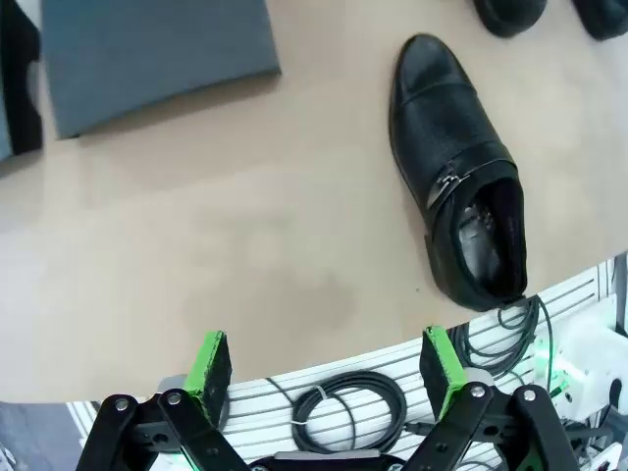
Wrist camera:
The distance from the camera to the spot at 515,122 is 34.5 centimetres.
From the viewpoint of this photo, the spot at 287,347 is 34.1 centimetres away.
The shoe near 452,167 lies at roughly 27.1 centimetres from the camera.
In the real scene, the shoe near 452,167 and the spot at 497,136 are separated by 5.6 centimetres, point to point.
From the viewpoint of this photo, the spot at 63,154 is 31.2 centimetres away.
The spot at 74,428 is at a depth of 48.4 centimetres.
The spot at 497,136 lies at roughly 27.4 centimetres from the camera.
